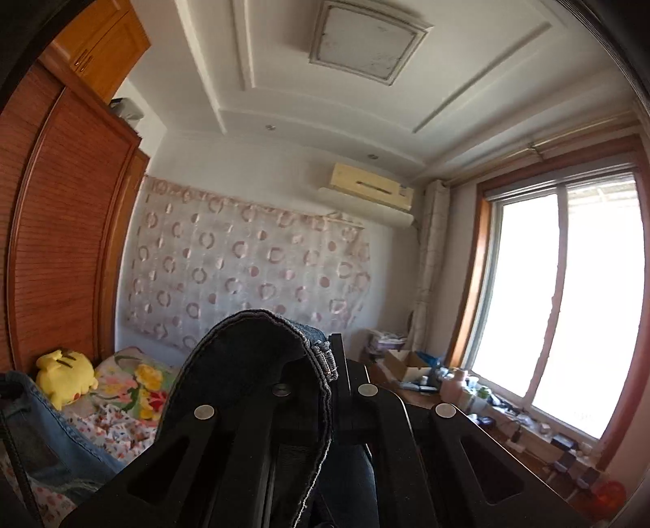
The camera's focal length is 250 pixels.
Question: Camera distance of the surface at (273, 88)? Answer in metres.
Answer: I'd estimate 1.439 metres.

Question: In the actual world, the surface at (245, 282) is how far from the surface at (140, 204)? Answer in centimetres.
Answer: Around 129.6 centimetres.

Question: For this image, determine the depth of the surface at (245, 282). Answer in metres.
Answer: It's 2.136 metres away.

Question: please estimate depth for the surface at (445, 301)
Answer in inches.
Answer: 78.3 inches from the camera.

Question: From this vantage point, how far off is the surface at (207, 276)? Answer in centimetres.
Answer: About 207.0 centimetres.

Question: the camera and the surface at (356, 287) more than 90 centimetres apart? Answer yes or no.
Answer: yes

